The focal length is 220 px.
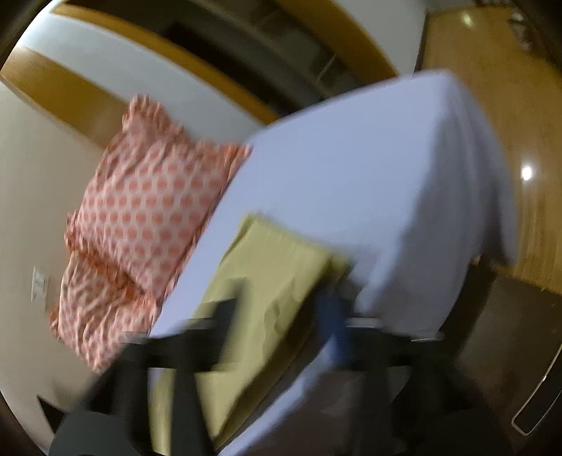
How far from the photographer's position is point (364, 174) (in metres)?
0.161

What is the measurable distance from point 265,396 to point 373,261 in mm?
119

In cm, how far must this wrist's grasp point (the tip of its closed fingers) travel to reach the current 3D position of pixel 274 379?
6.4

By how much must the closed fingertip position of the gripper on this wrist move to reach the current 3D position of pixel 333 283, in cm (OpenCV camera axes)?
(3.2, -0.2, 0.2)

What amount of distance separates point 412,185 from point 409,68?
1750mm

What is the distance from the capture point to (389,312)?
10.2 cm

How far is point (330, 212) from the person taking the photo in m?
0.172

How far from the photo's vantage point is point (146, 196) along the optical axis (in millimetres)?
423

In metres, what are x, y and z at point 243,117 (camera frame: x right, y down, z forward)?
(-0.128, -0.386, 0.675)

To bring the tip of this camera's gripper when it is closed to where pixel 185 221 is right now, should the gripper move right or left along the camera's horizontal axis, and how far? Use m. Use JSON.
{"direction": "left", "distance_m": 0.213}

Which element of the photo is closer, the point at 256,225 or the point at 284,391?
the point at 284,391

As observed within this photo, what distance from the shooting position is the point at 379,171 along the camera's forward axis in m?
0.149

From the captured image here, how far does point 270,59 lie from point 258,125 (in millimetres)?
729

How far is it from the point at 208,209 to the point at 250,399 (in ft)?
1.378

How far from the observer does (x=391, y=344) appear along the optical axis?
0.064 meters

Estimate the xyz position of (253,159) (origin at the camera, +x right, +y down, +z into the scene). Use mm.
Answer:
(-58, -147, 442)

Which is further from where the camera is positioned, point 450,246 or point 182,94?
point 182,94

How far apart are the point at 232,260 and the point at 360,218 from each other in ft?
0.529

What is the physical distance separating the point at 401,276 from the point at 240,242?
19.3 centimetres

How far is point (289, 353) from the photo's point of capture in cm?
12.2

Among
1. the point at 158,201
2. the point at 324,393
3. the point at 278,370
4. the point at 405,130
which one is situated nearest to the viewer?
the point at 324,393

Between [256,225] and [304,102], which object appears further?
[304,102]

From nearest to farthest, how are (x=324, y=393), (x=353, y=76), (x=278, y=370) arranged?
(x=324, y=393) → (x=278, y=370) → (x=353, y=76)

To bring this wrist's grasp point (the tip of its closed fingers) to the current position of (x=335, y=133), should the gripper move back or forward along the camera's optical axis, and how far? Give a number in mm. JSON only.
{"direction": "forward", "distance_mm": 98}

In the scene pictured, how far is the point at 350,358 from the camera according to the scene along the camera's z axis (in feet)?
0.209

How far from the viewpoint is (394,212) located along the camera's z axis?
12.3cm

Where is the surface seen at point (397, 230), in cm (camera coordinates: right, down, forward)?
(7.0, 0.1, 11.6)
